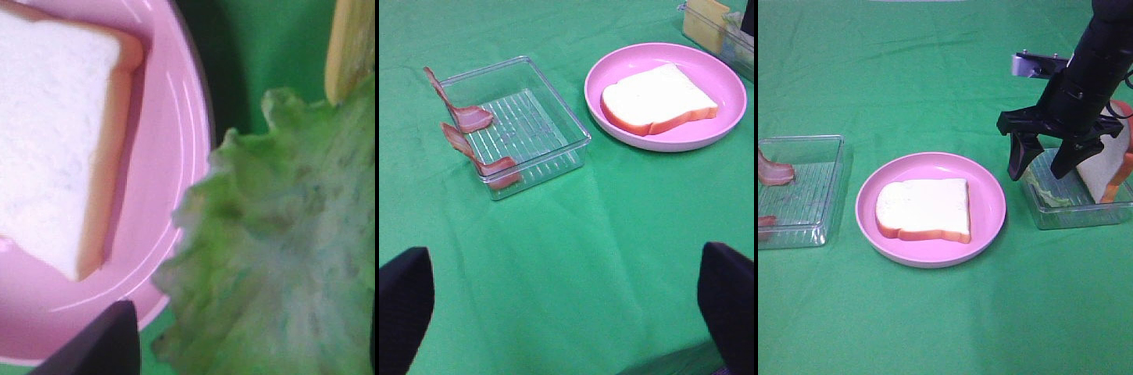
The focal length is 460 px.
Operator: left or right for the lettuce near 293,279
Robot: right
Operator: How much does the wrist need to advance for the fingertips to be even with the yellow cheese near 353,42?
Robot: ~2.8 cm
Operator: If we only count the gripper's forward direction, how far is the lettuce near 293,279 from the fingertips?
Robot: ~2.4 cm
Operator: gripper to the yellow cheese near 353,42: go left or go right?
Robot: right
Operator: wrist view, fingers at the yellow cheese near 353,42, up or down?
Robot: up
